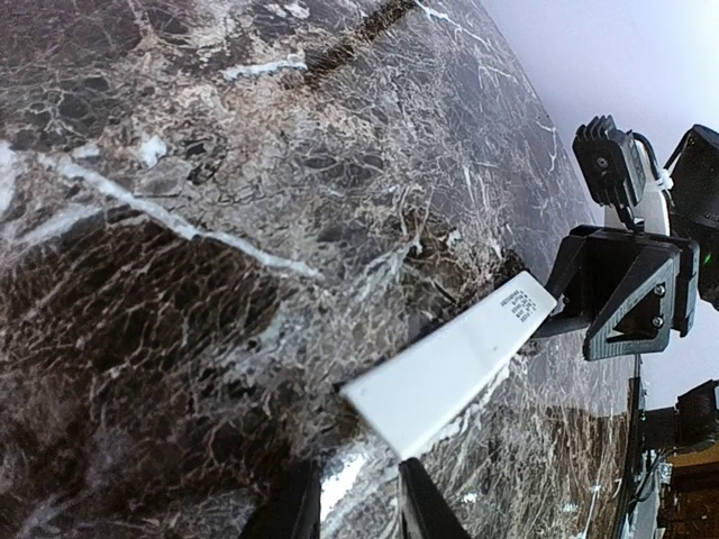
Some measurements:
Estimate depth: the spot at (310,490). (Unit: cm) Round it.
The spot at (310,490) sits about 8 centimetres away.
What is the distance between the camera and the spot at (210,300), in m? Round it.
0.09 metres or so.
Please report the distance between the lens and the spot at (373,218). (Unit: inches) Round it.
About 6 inches from the camera.
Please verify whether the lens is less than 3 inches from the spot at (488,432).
nope
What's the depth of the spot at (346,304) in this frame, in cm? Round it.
Approximately 12 centimetres.
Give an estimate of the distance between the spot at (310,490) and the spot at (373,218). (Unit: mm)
Around 97 millimetres.
